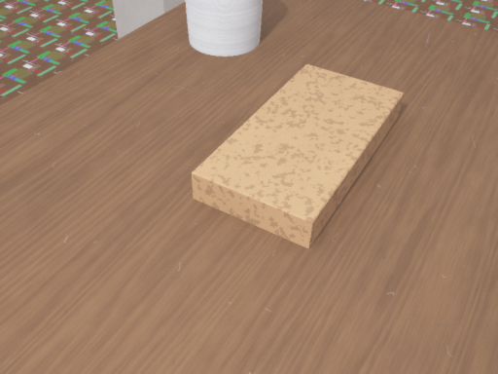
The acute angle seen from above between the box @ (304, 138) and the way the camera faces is 29°.
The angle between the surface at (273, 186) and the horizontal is 0°.
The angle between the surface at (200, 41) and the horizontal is 87°.
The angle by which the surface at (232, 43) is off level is 88°.
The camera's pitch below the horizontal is 42°.
